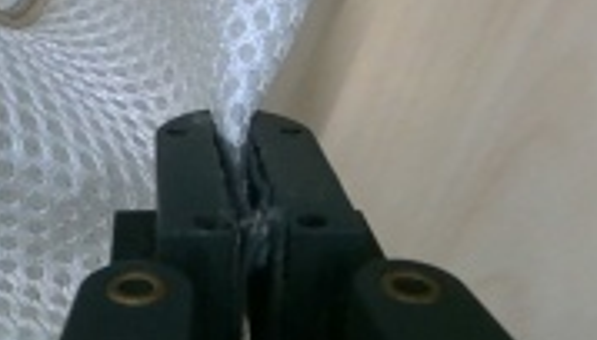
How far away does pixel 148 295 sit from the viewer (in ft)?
0.224

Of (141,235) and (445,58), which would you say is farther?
(445,58)

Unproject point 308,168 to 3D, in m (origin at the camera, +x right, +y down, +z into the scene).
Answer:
(0.001, 0.000, 0.088)

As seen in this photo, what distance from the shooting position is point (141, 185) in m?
0.100

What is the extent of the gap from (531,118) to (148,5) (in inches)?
3.01

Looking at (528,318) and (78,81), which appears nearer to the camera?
(78,81)

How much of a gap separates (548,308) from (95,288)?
0.095 metres

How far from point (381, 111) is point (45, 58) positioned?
0.065 m

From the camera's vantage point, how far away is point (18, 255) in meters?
0.096

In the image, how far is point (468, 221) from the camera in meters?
0.139

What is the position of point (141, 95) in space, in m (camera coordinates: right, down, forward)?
(-0.024, -0.011, 0.108)

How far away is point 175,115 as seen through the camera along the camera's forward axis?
107 mm

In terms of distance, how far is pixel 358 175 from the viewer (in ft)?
0.452

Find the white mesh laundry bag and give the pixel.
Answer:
(98,55)

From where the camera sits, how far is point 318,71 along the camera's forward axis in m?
0.141

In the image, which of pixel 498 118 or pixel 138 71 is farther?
pixel 498 118

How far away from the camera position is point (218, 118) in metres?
0.098

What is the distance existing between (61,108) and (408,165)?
6.7 cm
